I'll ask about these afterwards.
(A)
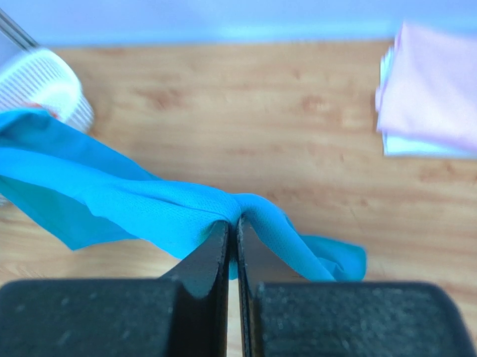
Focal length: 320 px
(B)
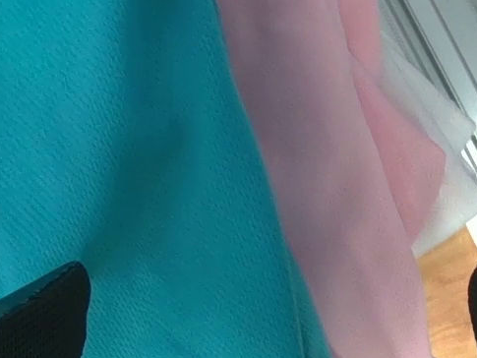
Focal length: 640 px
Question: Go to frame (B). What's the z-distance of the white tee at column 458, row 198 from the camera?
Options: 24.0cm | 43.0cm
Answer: 24.0cm

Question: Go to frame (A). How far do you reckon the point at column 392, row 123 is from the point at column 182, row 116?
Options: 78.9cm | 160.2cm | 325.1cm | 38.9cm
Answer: 38.9cm

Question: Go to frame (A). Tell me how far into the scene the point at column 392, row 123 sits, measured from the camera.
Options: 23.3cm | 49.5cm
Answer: 49.5cm

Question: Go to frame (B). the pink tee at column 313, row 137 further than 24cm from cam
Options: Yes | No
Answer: No

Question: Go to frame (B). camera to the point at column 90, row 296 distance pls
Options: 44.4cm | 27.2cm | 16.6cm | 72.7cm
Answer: 16.6cm

